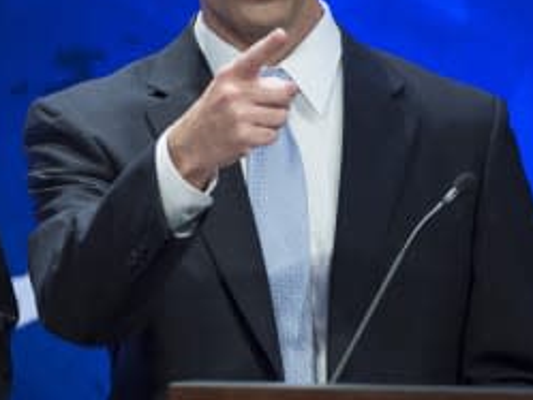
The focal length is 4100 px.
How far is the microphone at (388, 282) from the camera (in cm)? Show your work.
Edges: (467, 173), (326, 383)
True span across the view ≈ 34.4 cm
Span in the image = √((467 − 326)² + (383 − 173)²) = 253 px
Depth = focal length × true span / span in the image = 4100 × 34.4 / 253 = 557.5 cm
